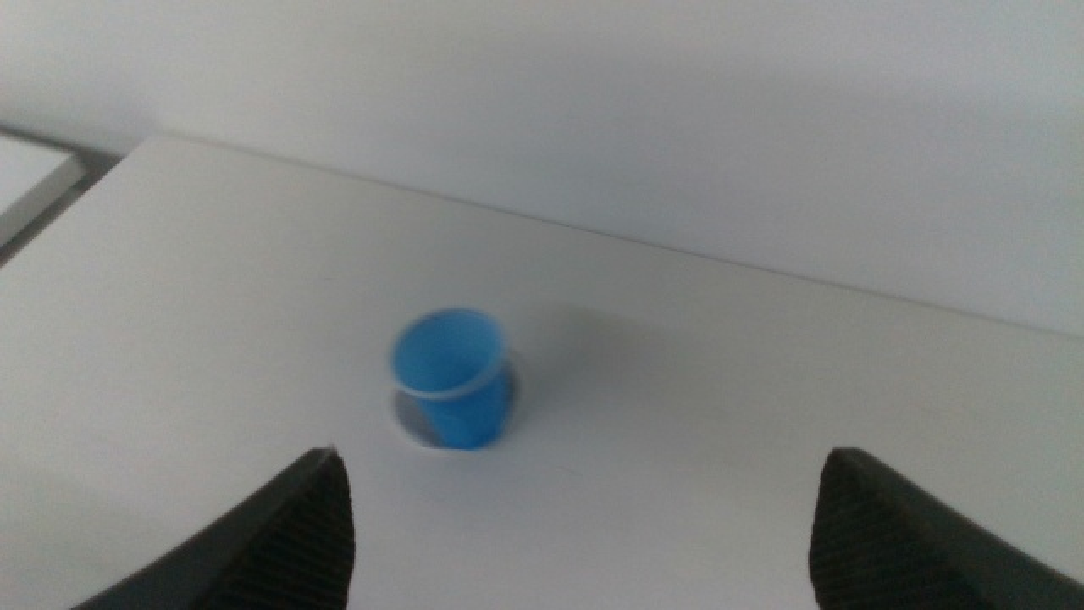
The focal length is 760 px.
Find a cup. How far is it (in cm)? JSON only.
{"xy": [449, 371], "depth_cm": 49.7}
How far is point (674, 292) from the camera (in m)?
0.60
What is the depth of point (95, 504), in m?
0.52
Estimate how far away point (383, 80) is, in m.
0.60
